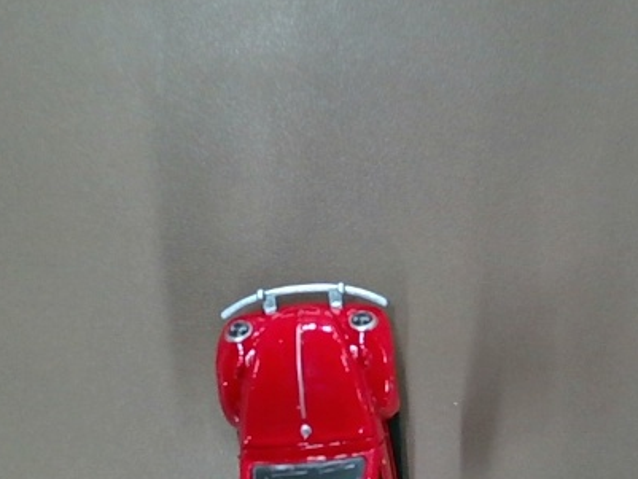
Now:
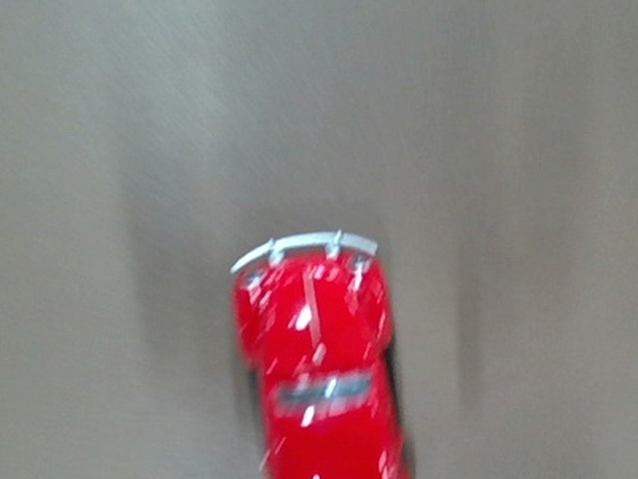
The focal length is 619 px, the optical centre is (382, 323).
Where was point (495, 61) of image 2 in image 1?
out of view
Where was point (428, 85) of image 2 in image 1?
out of view
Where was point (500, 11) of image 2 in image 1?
out of view
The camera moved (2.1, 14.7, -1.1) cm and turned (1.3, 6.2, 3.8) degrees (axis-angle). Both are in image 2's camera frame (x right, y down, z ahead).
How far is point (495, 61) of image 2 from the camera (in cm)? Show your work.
Match in image 1: out of view, so can't triangulate
Estimated depth ≈ 19.7 cm
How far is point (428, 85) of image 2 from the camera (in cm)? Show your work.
Match in image 1: out of view, so can't triangulate
Estimated depth ≈ 19.5 cm
